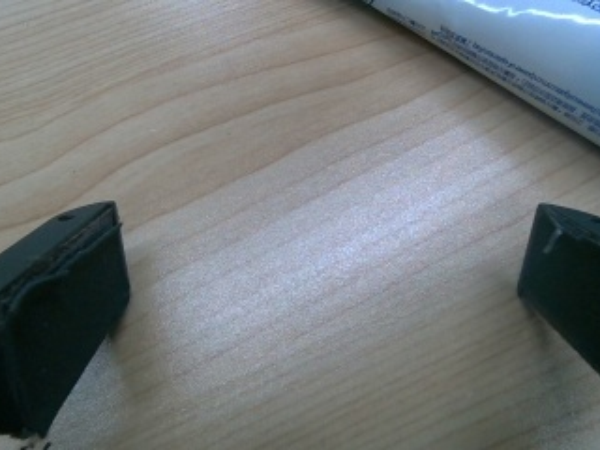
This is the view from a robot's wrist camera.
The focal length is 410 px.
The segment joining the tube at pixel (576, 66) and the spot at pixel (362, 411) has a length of 3.9 inches.
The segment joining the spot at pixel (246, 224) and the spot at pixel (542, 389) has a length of 3.1 inches.
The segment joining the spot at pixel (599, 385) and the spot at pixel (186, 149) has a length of 4.6 inches.
